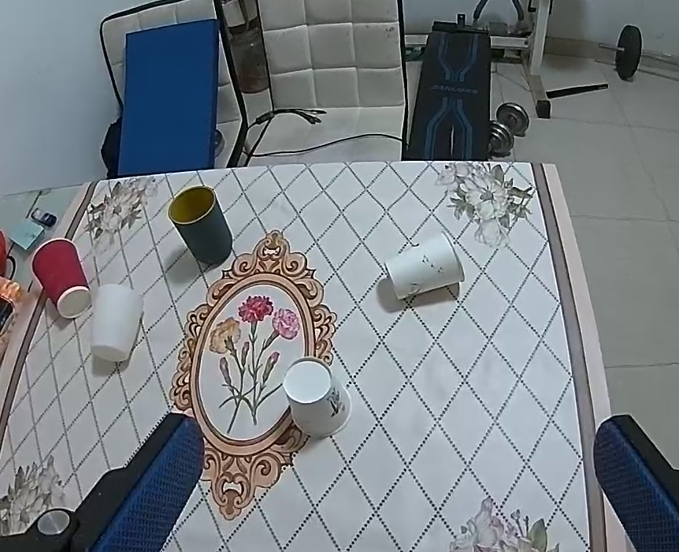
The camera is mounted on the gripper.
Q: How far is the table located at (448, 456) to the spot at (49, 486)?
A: 0.549 metres
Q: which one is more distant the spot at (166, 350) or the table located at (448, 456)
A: The spot at (166, 350)
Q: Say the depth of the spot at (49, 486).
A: 0.551 metres
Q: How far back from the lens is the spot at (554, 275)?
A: 0.634 metres
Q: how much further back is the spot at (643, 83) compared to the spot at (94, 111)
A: 0.762 metres
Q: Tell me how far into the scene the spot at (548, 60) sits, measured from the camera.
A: 2.260 metres
